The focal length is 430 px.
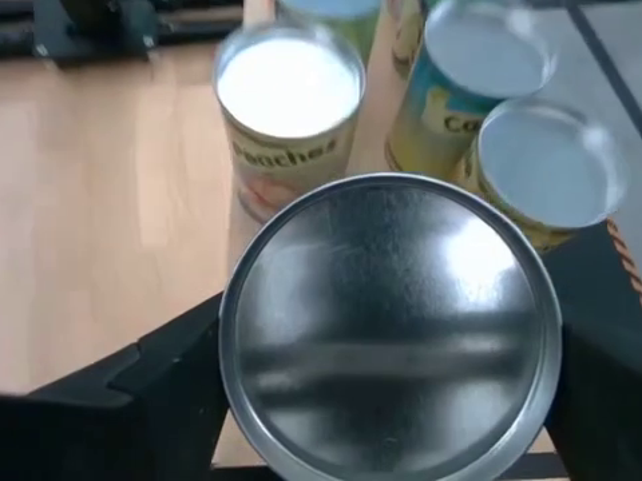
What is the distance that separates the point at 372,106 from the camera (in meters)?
0.31

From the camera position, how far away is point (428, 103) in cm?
22.8

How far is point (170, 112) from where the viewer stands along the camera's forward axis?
0.47m

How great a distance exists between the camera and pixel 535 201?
18.0 cm

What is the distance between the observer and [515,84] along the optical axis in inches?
8.21

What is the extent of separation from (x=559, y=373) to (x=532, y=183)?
0.398ft

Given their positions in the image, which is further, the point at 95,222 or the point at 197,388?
the point at 95,222

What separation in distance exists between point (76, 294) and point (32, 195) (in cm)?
11.5

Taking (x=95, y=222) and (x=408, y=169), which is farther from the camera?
(x=95, y=222)

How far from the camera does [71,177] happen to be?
0.44 m

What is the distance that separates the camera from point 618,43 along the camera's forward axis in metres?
1.68

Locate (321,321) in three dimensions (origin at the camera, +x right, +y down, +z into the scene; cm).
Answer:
(0.0, 1.6, 8.4)

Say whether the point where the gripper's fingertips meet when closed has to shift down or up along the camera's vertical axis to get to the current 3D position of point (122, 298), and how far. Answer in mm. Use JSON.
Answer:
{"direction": "down", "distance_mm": 33}

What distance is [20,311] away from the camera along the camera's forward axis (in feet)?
1.26

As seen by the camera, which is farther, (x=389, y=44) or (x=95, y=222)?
(x=95, y=222)

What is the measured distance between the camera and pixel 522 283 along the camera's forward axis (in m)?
0.08

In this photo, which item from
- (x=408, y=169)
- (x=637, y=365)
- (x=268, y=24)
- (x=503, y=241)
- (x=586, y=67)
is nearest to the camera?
(x=637, y=365)

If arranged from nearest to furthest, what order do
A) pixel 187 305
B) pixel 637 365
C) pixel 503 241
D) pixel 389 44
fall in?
pixel 637 365, pixel 503 241, pixel 389 44, pixel 187 305

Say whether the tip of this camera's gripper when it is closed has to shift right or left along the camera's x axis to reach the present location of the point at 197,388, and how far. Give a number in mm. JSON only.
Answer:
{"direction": "left", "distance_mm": 37}

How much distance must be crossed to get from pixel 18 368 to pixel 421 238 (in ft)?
1.33

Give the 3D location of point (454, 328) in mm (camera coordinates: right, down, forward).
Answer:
(26, 17, 84)

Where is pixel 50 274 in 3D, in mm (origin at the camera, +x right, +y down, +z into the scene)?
(-243, 31, 399)

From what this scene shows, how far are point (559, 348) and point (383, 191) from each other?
0.05m

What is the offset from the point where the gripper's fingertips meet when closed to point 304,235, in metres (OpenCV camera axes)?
(-0.018, -0.020, -0.022)

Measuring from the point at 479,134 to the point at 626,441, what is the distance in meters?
0.15

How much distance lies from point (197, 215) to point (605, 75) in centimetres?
179.7

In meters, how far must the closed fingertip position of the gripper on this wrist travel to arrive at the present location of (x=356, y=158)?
0.20
